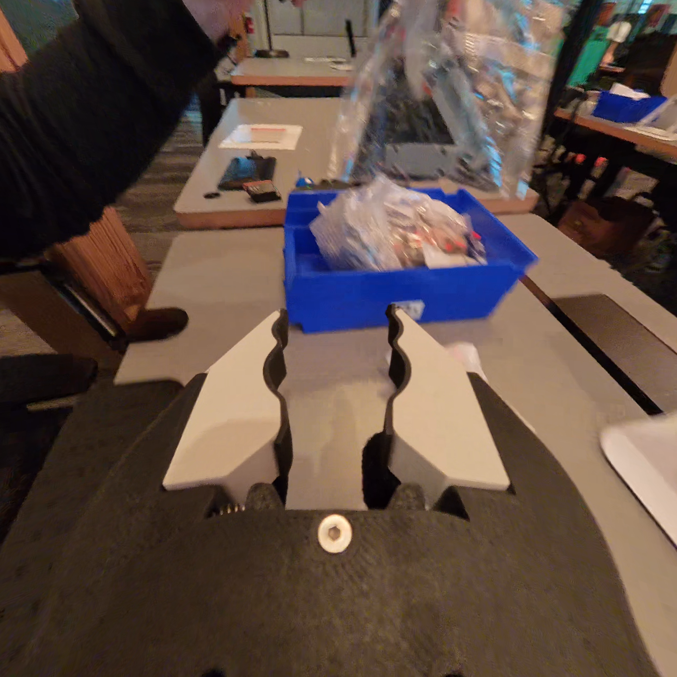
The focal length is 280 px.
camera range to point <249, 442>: 2.7 inches.
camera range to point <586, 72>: 81.1 inches.
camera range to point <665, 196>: 62.8 inches.
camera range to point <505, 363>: 13.9 inches.
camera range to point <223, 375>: 3.5 inches.
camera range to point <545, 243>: 21.5 inches.
